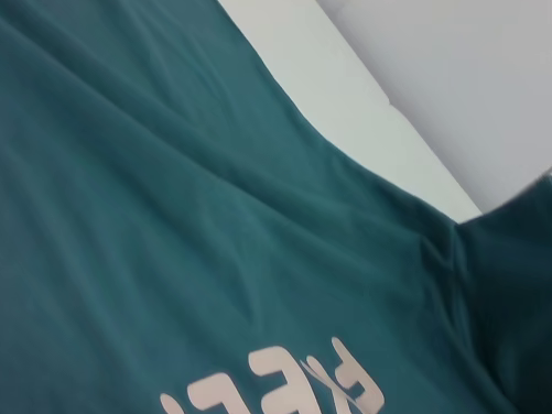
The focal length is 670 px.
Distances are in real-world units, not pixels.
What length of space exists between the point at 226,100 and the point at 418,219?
0.610 ft

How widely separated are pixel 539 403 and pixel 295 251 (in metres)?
0.21

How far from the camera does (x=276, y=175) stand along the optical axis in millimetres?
483

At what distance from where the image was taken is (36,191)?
29.5cm

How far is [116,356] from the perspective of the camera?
0.856 feet

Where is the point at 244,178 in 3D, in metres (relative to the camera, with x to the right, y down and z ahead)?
(-0.020, -0.018, 0.430)

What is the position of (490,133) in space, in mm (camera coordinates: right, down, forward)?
(285, -97, 895)

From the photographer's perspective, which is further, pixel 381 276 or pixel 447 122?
pixel 447 122

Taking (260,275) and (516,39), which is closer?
(260,275)

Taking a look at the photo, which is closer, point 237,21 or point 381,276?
point 381,276

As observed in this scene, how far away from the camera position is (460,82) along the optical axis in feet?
3.01

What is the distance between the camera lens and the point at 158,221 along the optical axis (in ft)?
1.11

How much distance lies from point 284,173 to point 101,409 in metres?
0.28

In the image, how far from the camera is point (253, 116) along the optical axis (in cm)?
53.1

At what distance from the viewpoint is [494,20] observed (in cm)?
89.1

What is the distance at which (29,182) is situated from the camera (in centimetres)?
29.5

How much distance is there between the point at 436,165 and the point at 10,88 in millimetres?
636

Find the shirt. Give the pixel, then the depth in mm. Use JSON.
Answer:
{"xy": [160, 207], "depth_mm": 345}
